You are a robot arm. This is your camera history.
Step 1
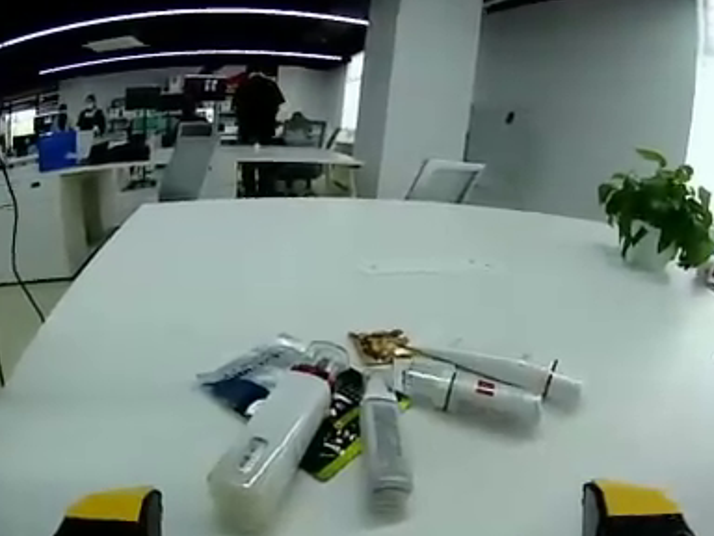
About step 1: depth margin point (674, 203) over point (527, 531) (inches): 22.6
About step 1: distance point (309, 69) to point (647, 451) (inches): 277.4
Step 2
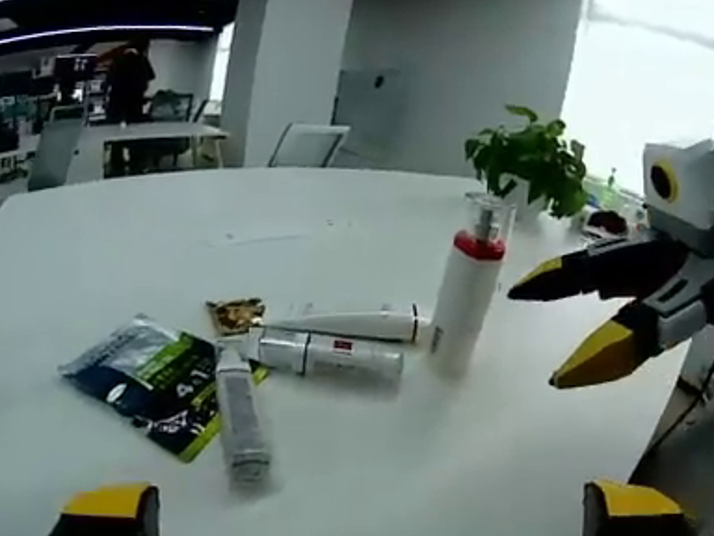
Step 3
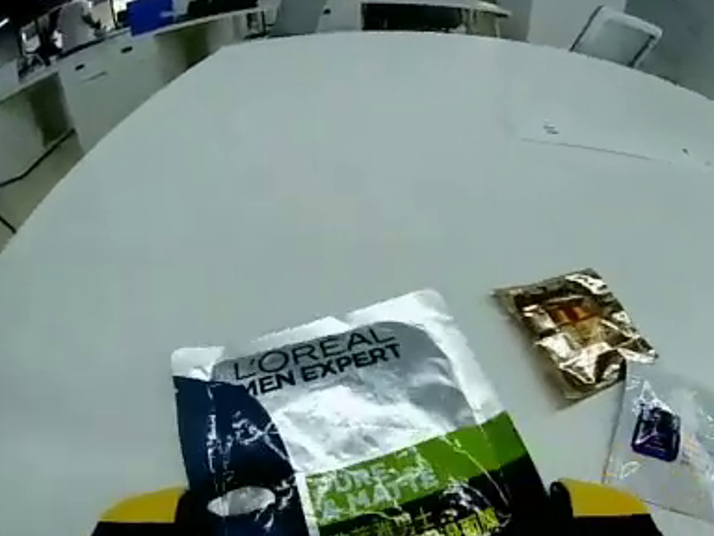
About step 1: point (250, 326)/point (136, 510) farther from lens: point (250, 326)
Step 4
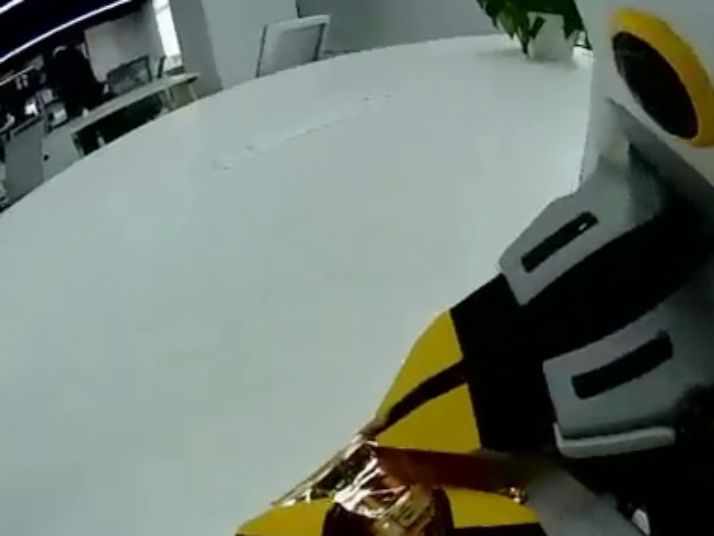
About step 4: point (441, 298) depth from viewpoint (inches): 7.6
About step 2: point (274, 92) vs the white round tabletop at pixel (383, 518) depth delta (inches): 100.6
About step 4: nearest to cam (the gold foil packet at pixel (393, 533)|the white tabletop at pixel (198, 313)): gold foil packet
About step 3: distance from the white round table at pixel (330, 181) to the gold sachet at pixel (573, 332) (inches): 6.9
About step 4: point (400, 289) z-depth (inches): 8.0
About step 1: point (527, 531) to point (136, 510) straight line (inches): 9.7
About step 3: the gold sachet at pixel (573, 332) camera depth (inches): 6.1
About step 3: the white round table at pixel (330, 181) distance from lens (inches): 10.1
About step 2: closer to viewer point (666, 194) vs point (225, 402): point (666, 194)
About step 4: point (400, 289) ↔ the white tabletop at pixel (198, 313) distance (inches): 4.6
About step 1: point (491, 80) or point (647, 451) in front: point (647, 451)
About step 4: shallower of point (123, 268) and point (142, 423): point (142, 423)
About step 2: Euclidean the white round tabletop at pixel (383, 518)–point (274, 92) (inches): 119.7
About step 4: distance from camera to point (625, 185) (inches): 3.5
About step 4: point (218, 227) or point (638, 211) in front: point (638, 211)
